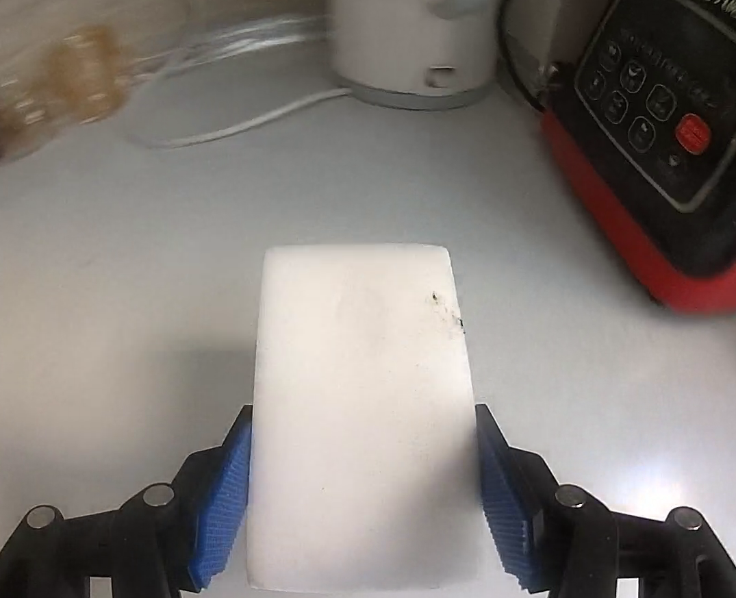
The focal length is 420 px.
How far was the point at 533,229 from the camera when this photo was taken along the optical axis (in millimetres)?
244

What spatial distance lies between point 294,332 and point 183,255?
0.508 ft

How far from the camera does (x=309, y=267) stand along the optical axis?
0.13 meters

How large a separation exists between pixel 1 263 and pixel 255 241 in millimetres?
225

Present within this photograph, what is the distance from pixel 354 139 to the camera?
0.29 metres

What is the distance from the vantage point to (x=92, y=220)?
0.847 ft

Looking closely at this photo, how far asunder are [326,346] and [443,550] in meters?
0.06

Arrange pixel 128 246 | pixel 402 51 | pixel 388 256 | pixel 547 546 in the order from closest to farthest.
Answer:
pixel 547 546 → pixel 388 256 → pixel 128 246 → pixel 402 51

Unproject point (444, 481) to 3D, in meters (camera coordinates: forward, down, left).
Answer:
(0.098, 0.046, -0.019)

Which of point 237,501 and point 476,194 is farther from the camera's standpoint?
point 476,194

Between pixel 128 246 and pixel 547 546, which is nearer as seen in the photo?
pixel 547 546

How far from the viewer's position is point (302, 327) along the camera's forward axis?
0.383ft

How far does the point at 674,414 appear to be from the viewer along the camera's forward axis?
0.578ft

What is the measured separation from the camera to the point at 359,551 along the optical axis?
89mm

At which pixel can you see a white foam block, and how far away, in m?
[358,379], 0.110 m

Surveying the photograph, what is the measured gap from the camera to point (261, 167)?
0.28 m

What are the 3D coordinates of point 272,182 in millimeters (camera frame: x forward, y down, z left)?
(269, -78, 63)

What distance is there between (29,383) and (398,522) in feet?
0.76
